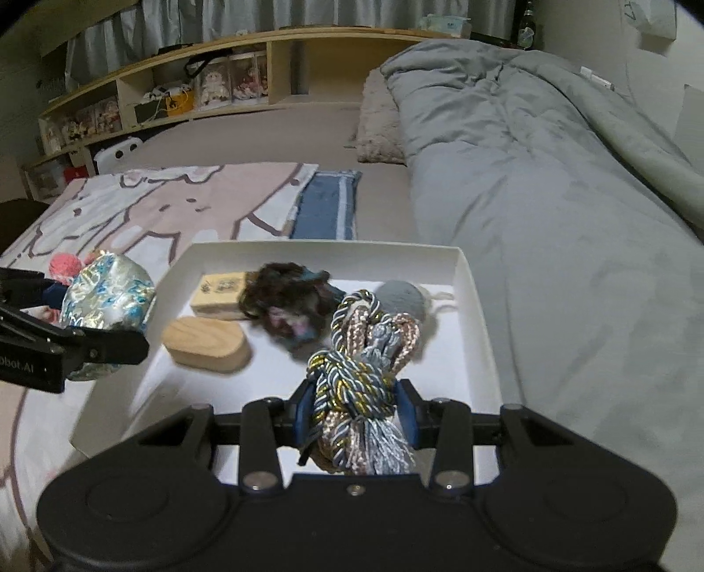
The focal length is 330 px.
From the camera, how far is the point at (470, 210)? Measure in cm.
Close to 36.2 cm.
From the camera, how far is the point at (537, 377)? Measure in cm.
It's about 19.7 cm away.
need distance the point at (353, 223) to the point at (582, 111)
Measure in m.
Just about 0.501 m.
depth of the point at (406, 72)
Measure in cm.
About 60.4 cm from the camera.
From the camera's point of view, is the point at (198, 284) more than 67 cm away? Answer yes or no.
No
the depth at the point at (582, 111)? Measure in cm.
That's 43.3 cm.
